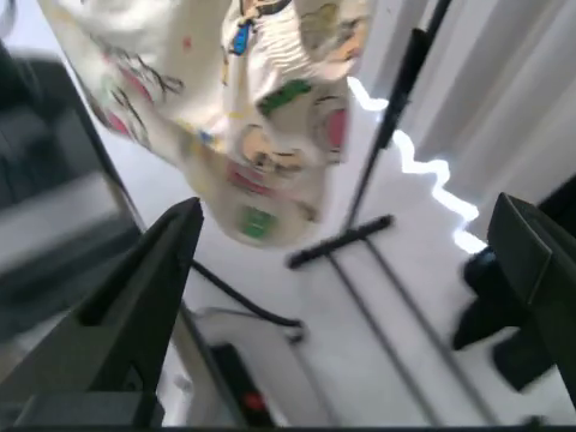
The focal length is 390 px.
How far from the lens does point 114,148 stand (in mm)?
1425

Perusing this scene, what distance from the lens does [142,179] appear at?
1.353 m

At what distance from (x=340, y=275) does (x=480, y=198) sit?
57.0 centimetres

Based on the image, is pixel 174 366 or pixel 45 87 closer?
pixel 174 366

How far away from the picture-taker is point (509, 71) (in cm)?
104.7

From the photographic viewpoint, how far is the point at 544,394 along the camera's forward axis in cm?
100.9

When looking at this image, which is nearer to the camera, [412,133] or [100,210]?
[100,210]

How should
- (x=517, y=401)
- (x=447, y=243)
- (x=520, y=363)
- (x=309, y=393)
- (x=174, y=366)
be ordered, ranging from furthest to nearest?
(x=447, y=243), (x=517, y=401), (x=309, y=393), (x=520, y=363), (x=174, y=366)

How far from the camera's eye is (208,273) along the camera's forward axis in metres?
1.188

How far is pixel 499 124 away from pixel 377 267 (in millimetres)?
579

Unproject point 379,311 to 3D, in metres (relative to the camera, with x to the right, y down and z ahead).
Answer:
(0.277, 0.287, 1.144)

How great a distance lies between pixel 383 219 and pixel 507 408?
65.3cm

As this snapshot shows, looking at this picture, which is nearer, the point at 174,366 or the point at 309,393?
the point at 174,366

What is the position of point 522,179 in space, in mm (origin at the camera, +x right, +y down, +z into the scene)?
(705, -110, 1102)

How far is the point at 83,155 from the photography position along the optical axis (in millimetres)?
404

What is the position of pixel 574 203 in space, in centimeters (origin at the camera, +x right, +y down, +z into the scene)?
(41.2, -1.8, 52.0)

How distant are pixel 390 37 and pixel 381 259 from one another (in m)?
0.821

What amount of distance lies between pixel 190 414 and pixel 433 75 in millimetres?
1285

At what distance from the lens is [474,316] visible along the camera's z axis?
2.260ft

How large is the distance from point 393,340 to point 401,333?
0.113 ft

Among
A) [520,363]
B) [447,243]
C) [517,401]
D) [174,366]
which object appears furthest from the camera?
[447,243]

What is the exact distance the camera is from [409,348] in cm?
108.9

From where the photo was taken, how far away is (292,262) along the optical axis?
1.202m
